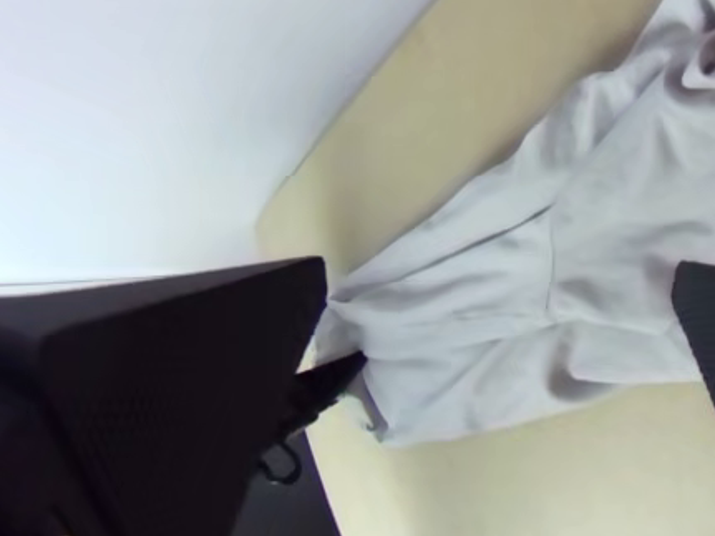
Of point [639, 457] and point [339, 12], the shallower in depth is point [639, 457].
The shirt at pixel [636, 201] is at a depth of 28.7 cm.
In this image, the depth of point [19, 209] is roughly 72.9 cm.
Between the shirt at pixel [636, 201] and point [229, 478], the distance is 27.4 cm.
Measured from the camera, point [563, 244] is 34.3 cm away.
